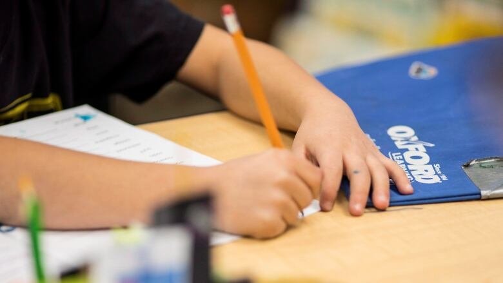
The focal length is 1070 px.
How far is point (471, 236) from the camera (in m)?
0.99
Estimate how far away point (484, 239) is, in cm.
98.4
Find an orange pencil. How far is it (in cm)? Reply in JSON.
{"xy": [251, 75], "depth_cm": 98.9}
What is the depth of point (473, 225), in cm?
100.6
